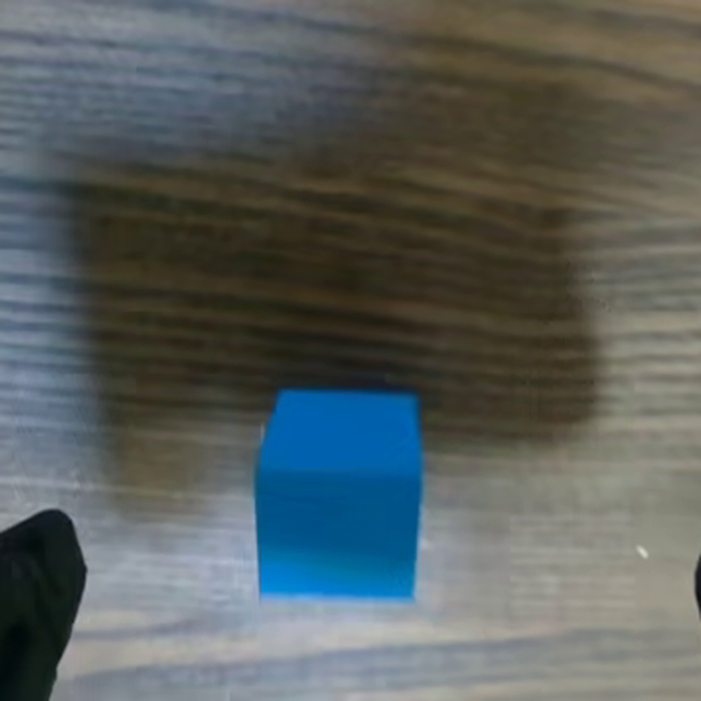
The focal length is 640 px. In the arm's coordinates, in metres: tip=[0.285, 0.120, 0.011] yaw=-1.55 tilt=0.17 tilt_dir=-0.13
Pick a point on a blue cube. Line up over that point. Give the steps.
Blue cube: pixel (339, 493)
Going straight down, the gripper lands at: (384, 549)
Error right in the image ≈ -0.007 m
Error up in the image ≈ 0.010 m
Image right, in the arm's axes = (cos(yaw), sin(yaw)) = (cos(-1.55), sin(-1.55)) = (0.021, -1.000)
Image up, in the arm's axes = (-sin(yaw), cos(yaw)) = (1.000, 0.021)
Move = error right * image right + error up * image up = -0.007 * (0.021, -1.000) + 0.010 * (1.000, 0.021) = (0.010, 0.007) m
Target = tip + move = (0.285, 0.120) + (0.010, 0.007) = (0.295, 0.127) m
Length of the move = sqrt(0.010^2 + 0.007^2) = 0.012 m
Lined up already (within 0.02 m)? 0.012 < 0.02, so yes
